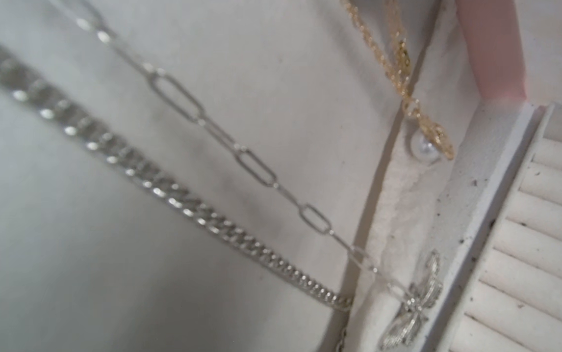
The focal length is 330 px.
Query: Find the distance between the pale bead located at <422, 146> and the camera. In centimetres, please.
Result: about 11.1 centimetres
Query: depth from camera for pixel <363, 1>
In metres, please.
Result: about 0.083 metres
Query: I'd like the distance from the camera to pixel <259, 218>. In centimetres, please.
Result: about 8.5 centimetres
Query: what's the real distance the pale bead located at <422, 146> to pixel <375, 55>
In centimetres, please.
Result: about 3.7 centimetres
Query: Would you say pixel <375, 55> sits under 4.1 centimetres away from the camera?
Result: no
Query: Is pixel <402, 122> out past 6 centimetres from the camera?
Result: yes
